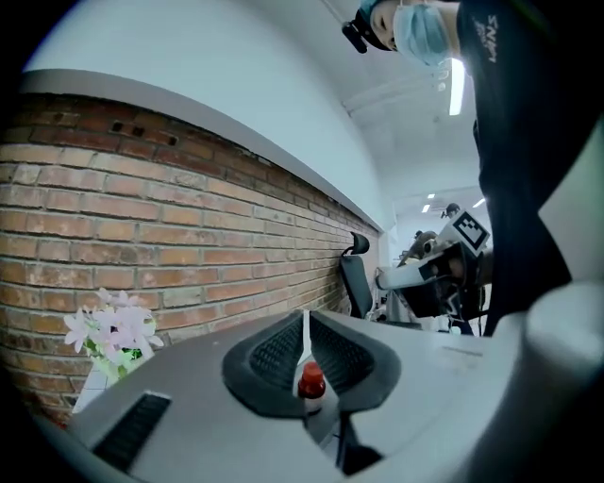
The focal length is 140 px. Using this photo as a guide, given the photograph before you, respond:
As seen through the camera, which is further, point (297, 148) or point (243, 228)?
point (297, 148)

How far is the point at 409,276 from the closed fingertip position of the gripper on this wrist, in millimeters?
142

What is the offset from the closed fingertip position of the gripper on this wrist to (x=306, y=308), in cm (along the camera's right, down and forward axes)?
(0.5, 32.5, 63.5)

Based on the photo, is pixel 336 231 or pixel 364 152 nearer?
pixel 336 231

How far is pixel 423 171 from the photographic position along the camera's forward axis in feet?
6.62

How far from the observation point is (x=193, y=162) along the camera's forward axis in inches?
14.00

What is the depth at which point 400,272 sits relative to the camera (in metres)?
0.17

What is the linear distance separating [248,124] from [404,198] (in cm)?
290.1

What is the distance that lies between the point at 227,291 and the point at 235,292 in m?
0.03

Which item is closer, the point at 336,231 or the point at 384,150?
the point at 336,231

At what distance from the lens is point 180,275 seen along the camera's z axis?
1.050 ft

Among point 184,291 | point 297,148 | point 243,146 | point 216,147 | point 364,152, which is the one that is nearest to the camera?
point 184,291

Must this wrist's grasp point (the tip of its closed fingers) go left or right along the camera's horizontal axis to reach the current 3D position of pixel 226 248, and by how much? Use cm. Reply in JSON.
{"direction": "left", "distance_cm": 26.8}

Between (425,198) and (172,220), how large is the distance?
5597mm

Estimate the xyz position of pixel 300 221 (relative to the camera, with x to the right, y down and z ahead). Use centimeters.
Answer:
(-1.8, -10.8, 76.5)

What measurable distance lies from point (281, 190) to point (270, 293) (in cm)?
48.2

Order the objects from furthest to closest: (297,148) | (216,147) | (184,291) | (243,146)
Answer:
(297,148)
(243,146)
(216,147)
(184,291)

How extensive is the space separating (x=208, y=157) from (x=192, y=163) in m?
0.06

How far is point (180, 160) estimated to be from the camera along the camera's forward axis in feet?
1.06

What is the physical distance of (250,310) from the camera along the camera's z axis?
1.596 feet

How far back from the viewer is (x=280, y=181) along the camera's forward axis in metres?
0.66

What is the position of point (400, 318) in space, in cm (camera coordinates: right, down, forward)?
(58.8, 47.2, 70.5)

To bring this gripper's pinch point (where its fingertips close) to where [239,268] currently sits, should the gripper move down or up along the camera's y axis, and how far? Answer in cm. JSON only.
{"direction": "down", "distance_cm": 4.4}

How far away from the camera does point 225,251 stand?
0.44 metres

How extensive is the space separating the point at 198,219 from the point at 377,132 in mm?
2781

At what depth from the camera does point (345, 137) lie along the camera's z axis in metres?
1.15

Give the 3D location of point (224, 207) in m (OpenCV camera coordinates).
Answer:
(-0.273, -0.117, 0.443)
